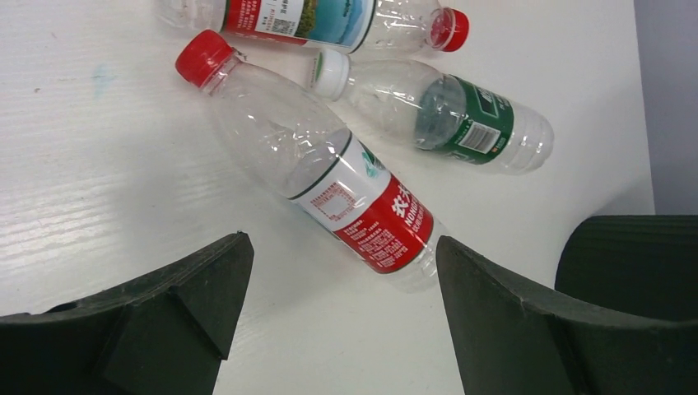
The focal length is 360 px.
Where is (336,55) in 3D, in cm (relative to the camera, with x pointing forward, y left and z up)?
(24.1, 1.2, 9.9)

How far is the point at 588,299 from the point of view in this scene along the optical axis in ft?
1.31

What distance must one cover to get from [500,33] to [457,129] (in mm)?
174

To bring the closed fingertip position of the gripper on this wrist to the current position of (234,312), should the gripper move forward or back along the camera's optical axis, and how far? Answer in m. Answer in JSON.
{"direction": "back", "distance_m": 0.020}

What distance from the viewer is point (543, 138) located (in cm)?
31.4

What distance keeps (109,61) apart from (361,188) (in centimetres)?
17.2

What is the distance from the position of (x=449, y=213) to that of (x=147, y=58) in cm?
27.6

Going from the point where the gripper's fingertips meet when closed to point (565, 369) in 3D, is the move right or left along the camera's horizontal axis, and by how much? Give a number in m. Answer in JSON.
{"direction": "right", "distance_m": 0.039}

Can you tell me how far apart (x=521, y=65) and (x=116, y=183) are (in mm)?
400

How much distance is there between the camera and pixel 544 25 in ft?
1.34

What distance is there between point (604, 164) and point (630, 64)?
0.519 feet

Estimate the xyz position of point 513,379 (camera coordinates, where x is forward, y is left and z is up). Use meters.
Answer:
(0.075, -0.034, -0.038)

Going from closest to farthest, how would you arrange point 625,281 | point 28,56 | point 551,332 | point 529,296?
point 551,332 → point 529,296 → point 28,56 → point 625,281

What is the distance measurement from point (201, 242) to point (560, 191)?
1.337ft

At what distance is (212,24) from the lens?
0.21m

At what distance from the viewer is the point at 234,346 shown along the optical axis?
25.5 centimetres

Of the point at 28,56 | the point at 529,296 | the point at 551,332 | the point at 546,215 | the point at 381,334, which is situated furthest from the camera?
the point at 546,215

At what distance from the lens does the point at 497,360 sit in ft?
0.28

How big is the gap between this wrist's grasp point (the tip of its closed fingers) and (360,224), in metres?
0.09

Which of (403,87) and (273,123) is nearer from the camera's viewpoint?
(273,123)

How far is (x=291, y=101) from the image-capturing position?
8.81 inches

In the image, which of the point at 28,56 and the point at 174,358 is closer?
the point at 174,358

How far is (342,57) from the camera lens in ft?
0.80

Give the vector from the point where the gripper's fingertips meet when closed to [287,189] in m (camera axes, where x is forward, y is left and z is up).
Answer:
(0.077, 0.037, 0.024)

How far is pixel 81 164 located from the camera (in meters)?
0.21

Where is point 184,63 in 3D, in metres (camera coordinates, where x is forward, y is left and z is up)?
(0.199, 0.095, 0.077)
